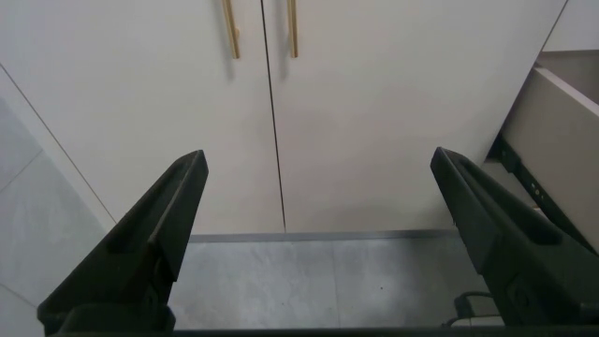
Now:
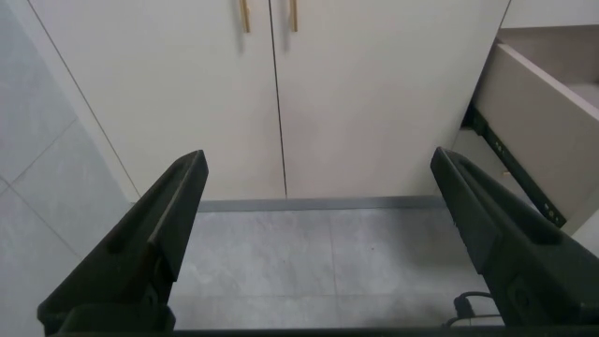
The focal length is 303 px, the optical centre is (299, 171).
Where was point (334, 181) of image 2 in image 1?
[339, 214]
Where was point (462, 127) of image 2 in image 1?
[489, 159]
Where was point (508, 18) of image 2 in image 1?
[551, 40]
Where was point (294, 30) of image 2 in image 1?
[293, 55]
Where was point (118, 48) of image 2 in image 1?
[79, 76]
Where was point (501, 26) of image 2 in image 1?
[542, 49]
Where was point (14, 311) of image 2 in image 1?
out of view
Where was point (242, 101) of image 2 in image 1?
[233, 134]
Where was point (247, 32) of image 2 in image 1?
[236, 57]
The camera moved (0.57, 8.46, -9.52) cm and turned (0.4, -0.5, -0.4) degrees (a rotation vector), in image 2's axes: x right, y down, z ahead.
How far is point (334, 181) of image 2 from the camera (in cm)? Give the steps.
Same point in image 1: (339, 214)
Lens distortion: small
Without the rotation = (339, 214) rotated by (-0.4, 0.5, 0.4) degrees = (341, 217)
Parallax in y = 217 − 181 = 36 px
Pixels from centre = 217 − 171 = 46 px
Depth = (focal length × move down − pixels from centre × move ahead) ÷ parallax = (303 × 8.46 − 46 × (-9.52)) ÷ 36 = (2563.38 − (-437.92)) ÷ 36 = 3001.3 ÷ 36 = 83.4 cm
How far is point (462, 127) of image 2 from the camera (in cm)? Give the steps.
Same point in image 1: (489, 159)
Lens distortion: small
Without the rotation = (489, 159) rotated by (-0.4, 0.5, 0.4) degrees = (493, 162)
Parallax in y = 162 − 127 = 35 px
Pixels from centre = 162 − 171 = -9 px
Depth = (focal length × move down − pixels from centre × move ahead) ÷ parallax = (303 × 8.46 − (-9) × (-9.52)) ÷ 35 = (2563.38 − 85.68) ÷ 35 = 2477.7 ÷ 35 = 70.8 cm
